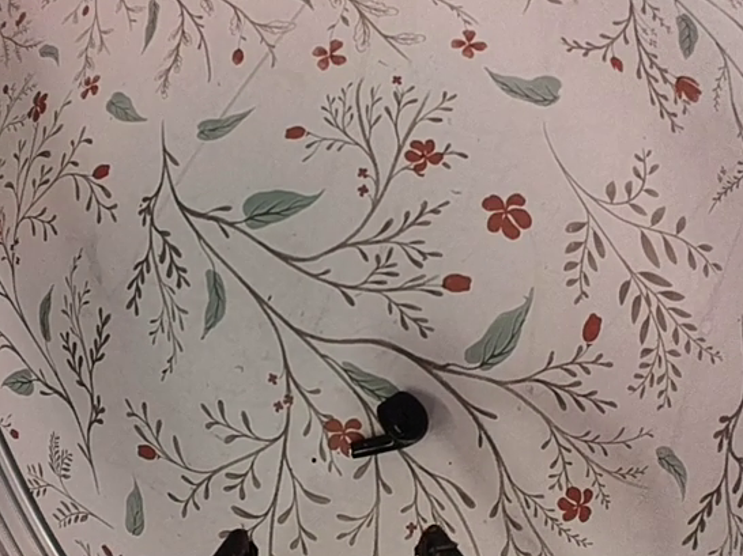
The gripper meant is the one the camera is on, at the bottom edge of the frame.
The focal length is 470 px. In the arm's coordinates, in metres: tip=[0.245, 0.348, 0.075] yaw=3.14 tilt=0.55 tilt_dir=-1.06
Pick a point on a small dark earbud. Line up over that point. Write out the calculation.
Small dark earbud: at (403, 418)
Spot straight below the gripper: (388, 462)
Error right in the image: about 0.008 m
Error up in the image: about 0.018 m
Image right, in the arm's axes = (cos(yaw), sin(yaw)) = (cos(3.14), sin(3.14)) = (-1.000, 0.002)
Image up, in the arm's axes = (-sin(yaw), cos(yaw)) = (-0.002, -1.000)
Move = error right * image right + error up * image up = 0.008 * (-1.000, 0.002) + 0.018 * (-0.002, -1.000) = (-0.008, -0.018) m
New position = tip + move = (0.245, 0.348) + (-0.008, -0.018) = (0.237, 0.330) m
Distance to move = sqrt((-0.008)^2 + (-0.018)^2) = 0.01970 m
Already lined up (within 0.02 m)? 0.01970 < 0.02, so yes
